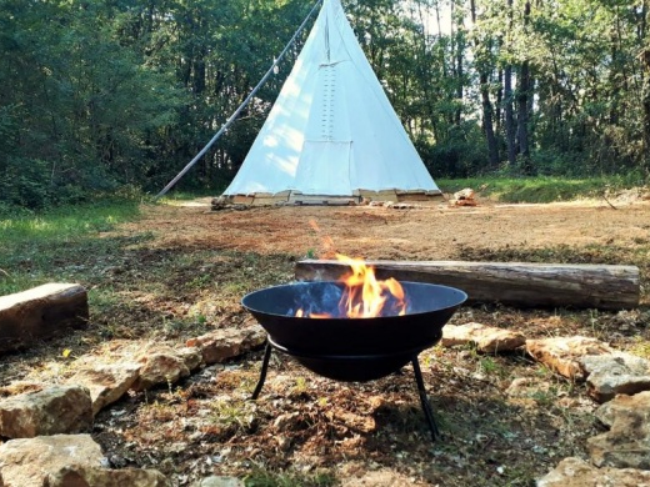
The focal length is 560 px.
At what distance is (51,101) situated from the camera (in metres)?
11.0

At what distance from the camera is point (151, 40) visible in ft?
59.7

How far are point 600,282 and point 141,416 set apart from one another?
2.57 meters

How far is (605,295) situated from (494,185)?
446 inches

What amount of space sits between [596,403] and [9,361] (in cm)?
261

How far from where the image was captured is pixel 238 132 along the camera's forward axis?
21.7 metres

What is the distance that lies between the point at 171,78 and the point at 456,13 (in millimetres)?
14548

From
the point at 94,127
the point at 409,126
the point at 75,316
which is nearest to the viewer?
the point at 75,316

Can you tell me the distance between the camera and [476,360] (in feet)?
8.44

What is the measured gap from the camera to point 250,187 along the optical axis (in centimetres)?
1192

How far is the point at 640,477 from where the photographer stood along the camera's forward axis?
4.72 feet

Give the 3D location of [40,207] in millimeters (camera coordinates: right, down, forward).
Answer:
(-4814, -604, 9535)

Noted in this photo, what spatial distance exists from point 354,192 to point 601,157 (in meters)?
6.10

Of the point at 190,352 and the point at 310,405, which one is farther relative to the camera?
the point at 190,352

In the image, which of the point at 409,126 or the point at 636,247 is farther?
the point at 409,126

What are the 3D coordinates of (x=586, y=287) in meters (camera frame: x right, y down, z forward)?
(1.52, 0.26, 3.23)

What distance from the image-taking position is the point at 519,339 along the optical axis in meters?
2.61

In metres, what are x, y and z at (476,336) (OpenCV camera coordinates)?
(0.73, 0.45, 2.69)

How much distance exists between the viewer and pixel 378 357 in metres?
1.77

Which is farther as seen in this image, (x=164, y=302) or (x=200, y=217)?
(x=200, y=217)

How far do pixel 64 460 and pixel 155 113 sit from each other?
574 inches

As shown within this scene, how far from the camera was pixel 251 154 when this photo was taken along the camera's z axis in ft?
41.0

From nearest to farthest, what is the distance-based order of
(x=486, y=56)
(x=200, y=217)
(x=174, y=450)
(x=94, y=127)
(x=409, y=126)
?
(x=174, y=450) < (x=200, y=217) < (x=94, y=127) < (x=486, y=56) < (x=409, y=126)
